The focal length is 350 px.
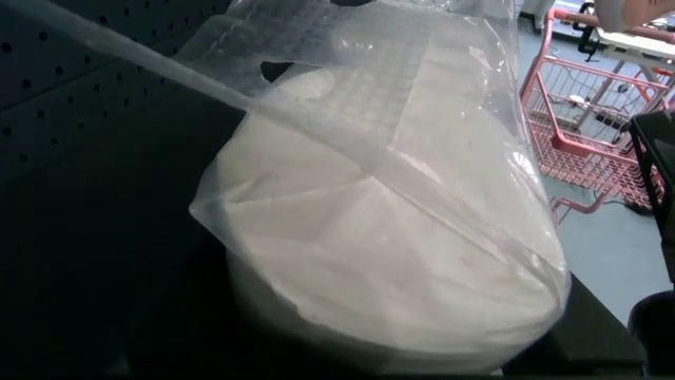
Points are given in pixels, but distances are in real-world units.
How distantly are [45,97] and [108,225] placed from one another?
114 millimetres

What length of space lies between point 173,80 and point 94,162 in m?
0.130

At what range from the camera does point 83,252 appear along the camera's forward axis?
0.239 m

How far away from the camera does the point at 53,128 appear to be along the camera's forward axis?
28.0cm

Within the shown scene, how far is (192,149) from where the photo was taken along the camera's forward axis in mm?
325

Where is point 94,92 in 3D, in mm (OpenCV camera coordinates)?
(-214, -92, 304)

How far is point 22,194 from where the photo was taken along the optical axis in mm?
258

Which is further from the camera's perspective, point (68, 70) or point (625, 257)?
point (625, 257)

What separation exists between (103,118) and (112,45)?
6.5 centimetres

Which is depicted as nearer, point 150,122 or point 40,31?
point 40,31

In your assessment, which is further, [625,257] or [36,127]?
[625,257]

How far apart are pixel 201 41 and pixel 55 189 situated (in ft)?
0.709

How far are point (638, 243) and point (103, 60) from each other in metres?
2.173

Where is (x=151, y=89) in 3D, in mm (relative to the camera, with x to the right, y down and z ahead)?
(-191, -111, 357)

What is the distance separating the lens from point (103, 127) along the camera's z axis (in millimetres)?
321

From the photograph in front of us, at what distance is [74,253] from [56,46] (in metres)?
0.163

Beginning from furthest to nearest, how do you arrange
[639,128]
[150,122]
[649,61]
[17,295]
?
[649,61] → [639,128] → [150,122] → [17,295]

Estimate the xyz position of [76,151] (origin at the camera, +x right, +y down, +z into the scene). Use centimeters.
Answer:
(-22.3, -3.9, 29.6)

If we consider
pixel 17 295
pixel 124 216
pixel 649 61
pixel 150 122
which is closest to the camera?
pixel 17 295

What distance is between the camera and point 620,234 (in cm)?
168.3

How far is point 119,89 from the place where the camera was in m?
0.326

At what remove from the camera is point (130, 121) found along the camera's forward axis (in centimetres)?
33.3

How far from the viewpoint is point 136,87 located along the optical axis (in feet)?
1.122
